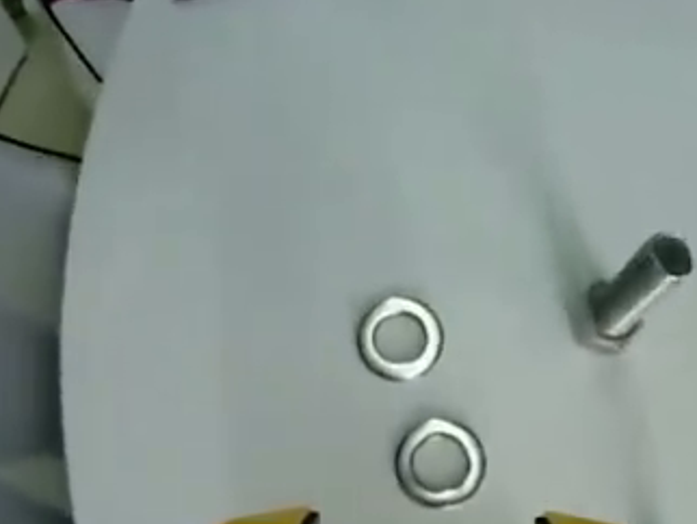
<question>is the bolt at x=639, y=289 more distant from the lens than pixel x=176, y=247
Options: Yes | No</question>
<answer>No</answer>
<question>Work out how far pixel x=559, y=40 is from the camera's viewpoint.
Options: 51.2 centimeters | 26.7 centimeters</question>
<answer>26.7 centimeters</answer>
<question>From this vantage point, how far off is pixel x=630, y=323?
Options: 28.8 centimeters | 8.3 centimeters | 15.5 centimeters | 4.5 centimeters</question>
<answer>15.5 centimeters</answer>
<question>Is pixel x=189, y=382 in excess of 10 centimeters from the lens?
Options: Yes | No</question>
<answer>Yes</answer>
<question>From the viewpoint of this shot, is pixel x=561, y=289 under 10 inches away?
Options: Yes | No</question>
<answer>Yes</answer>
